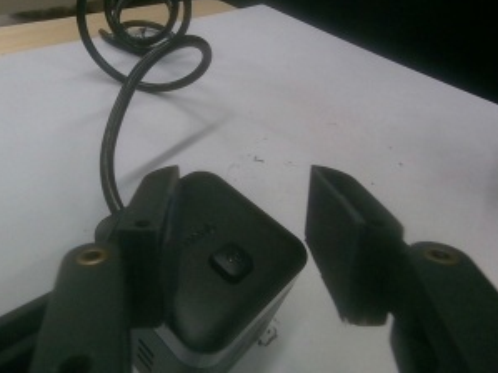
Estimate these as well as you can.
The real width of the button is roughly 1.2 cm.
